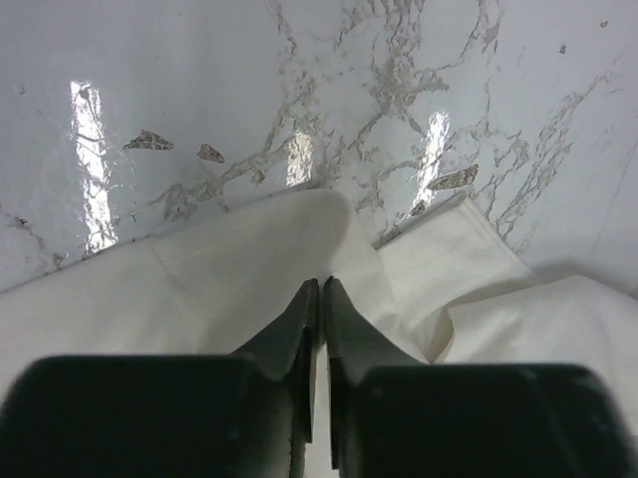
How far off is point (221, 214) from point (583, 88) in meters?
0.173

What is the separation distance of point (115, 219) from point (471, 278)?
16.3 centimetres

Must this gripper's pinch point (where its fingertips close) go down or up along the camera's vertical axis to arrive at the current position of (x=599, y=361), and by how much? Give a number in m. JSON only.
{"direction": "down", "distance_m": 0.050}

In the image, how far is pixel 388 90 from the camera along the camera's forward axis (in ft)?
0.486

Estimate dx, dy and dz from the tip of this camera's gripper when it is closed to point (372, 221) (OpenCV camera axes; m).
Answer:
(0.022, -0.027, 0.020)

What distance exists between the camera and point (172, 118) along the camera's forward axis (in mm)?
127

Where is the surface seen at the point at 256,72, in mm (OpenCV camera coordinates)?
(-23, -57, 130)

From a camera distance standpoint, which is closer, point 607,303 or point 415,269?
point 415,269

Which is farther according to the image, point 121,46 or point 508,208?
point 508,208

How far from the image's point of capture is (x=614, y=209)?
0.723ft

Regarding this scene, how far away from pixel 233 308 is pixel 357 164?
76mm

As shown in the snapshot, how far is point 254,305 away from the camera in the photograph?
0.521 feet

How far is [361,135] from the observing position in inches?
5.98

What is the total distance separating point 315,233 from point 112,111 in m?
0.082

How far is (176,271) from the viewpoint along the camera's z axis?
0.146 meters

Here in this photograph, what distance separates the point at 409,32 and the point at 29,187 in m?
0.139

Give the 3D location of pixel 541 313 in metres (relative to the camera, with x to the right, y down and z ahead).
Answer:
(0.113, 0.038, 0.201)

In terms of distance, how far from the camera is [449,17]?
14.5 cm

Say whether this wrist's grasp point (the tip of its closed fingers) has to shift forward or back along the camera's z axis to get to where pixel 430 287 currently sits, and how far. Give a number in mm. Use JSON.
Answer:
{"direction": "forward", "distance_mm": 42}

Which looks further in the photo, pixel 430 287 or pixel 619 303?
pixel 619 303

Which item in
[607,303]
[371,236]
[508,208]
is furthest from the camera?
[607,303]

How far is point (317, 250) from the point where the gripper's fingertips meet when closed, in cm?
1.7

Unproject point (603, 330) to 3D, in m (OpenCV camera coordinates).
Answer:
(0.156, 0.050, 0.216)

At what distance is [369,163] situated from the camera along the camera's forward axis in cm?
15.8

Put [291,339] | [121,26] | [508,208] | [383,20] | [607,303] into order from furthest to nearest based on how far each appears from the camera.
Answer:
1. [607,303]
2. [508,208]
3. [383,20]
4. [121,26]
5. [291,339]

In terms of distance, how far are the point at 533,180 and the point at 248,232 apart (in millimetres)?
141

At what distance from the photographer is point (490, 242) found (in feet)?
0.633
